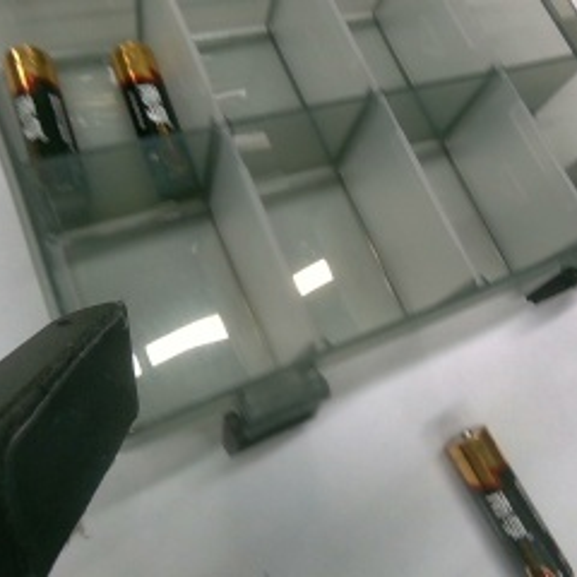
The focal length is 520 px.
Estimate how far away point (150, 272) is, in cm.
15.6
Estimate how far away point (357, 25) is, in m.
0.21
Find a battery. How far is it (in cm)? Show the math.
Pixel: (474, 453)
Opposite edges: (489, 520), (526, 498)
Apparent span = sqrt((526 - 489)^2 + (520 - 498)^2) = 43 px
Physical span: about 1.3 cm
Distance = focal length * physical span / apparent span = 520 * 1.3 / 43 = 15.7 cm
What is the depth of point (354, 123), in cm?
16.0
